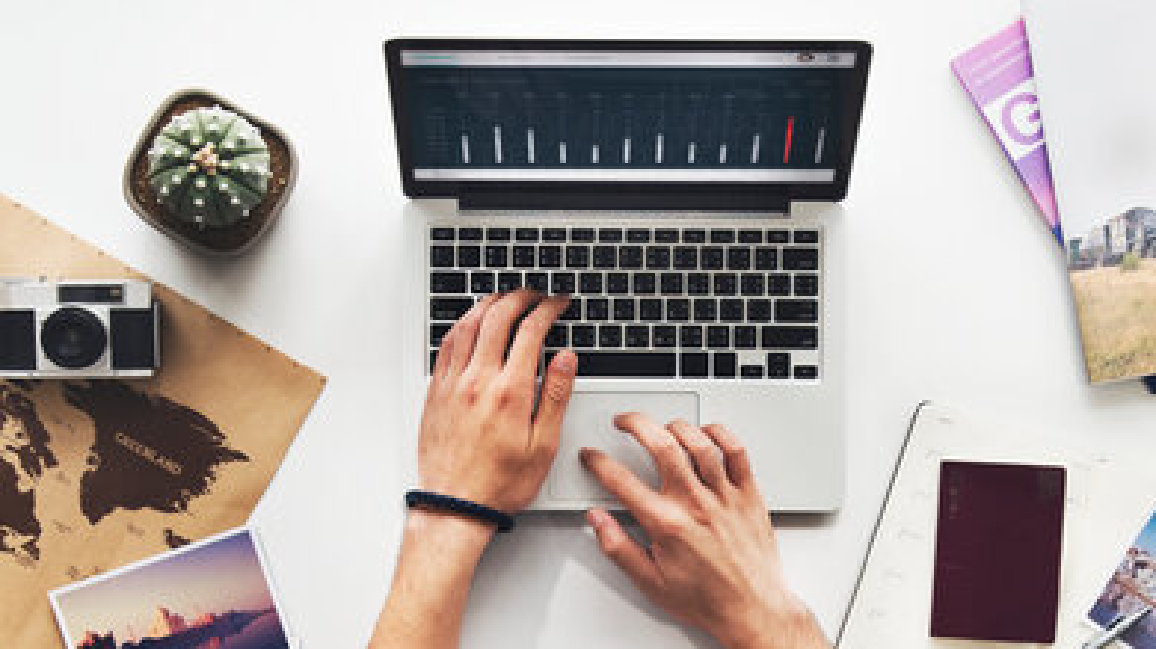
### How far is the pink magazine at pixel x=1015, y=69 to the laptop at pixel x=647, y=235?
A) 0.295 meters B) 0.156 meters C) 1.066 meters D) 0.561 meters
A

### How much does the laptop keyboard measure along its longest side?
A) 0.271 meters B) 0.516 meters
A

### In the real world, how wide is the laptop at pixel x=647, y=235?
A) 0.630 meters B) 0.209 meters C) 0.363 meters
C

